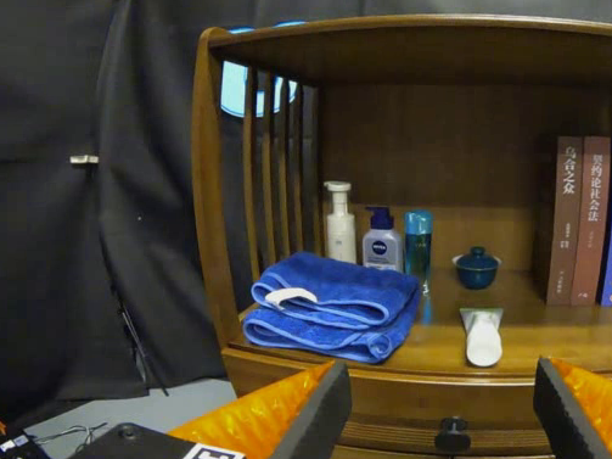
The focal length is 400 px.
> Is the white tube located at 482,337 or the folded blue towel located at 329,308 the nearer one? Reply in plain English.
Going with the white tube.
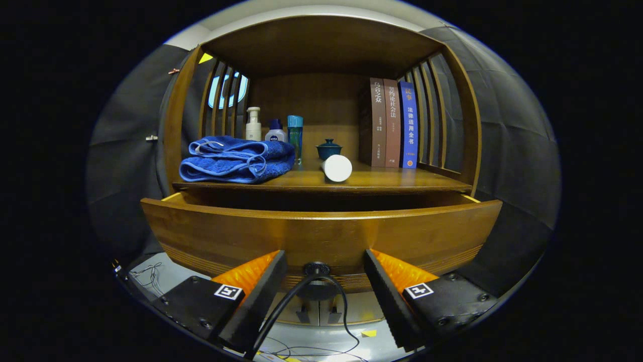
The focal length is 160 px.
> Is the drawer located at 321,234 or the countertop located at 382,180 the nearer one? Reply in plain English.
Going with the drawer.
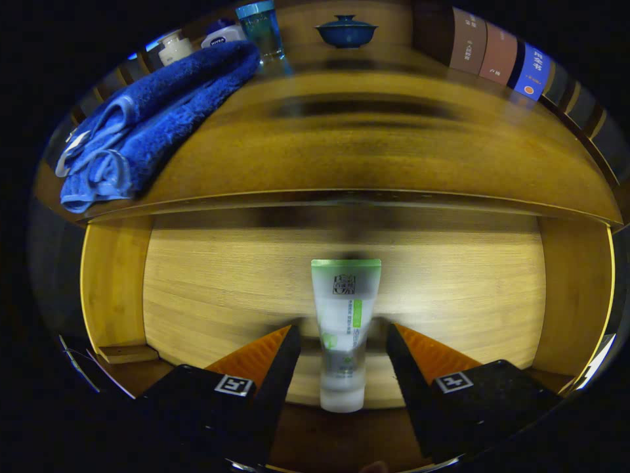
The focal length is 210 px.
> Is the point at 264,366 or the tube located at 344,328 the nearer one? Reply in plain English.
Going with the point at 264,366.
